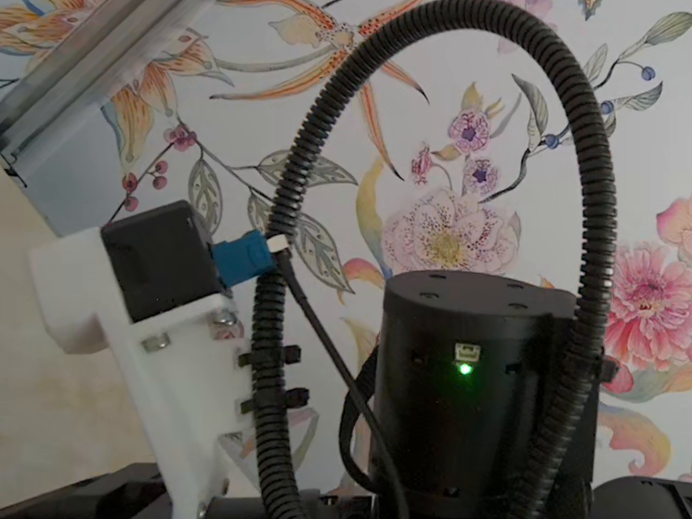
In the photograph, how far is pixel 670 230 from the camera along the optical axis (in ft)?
1.668

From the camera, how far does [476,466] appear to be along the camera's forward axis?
183 mm

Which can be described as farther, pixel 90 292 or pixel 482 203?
pixel 482 203

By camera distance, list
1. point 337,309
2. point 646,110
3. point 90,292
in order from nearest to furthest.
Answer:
point 90,292 < point 646,110 < point 337,309

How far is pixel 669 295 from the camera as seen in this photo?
512mm

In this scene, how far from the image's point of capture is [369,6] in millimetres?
589

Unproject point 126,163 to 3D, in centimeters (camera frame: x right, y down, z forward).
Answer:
(-18.6, -8.3, 67.1)

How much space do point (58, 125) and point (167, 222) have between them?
51.0cm

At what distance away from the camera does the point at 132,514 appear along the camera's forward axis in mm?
215

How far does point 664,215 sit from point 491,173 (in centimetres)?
16.3

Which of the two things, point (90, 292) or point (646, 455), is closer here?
point (90, 292)

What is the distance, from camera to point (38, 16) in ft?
1.995

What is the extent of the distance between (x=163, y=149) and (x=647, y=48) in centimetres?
45.3

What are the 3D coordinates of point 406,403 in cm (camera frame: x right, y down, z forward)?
(1.9, 4.0, 19.1)

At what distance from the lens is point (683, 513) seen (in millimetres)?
202

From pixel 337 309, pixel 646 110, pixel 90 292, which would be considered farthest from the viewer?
pixel 337 309

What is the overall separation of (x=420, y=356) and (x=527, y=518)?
0.053 meters

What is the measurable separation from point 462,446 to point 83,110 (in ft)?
1.921

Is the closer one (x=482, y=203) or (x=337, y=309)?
(x=482, y=203)

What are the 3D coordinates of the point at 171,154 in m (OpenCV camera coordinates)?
(-0.146, -0.091, 0.656)

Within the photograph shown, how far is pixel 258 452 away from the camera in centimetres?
22.2

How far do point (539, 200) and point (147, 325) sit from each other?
1.342 ft

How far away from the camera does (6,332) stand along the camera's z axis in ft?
1.616
